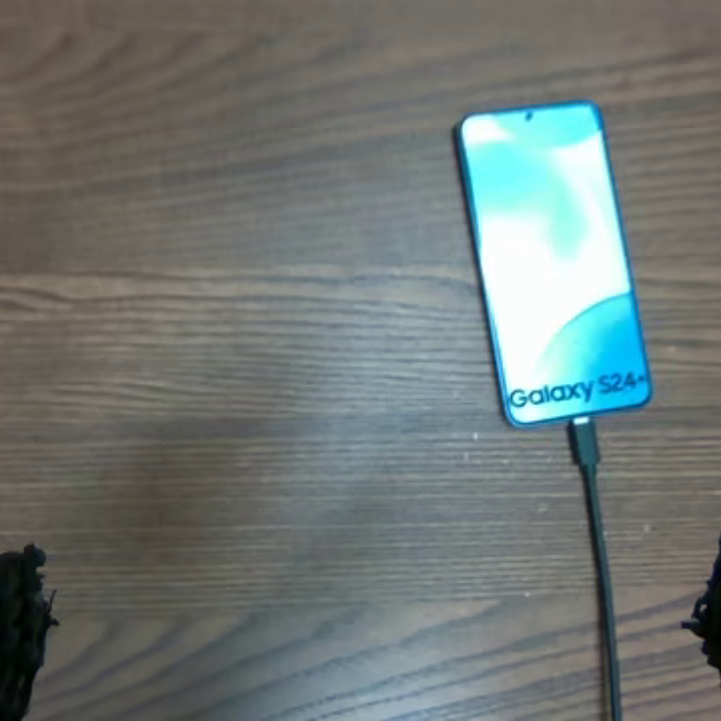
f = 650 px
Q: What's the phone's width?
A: The real width of the phone is roughly 7.4 cm.
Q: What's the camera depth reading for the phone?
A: The phone lies at roughly 32.1 cm from the camera.
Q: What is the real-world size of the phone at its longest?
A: Based on the photo, the length of the phone is estimated at 15.6 cm.
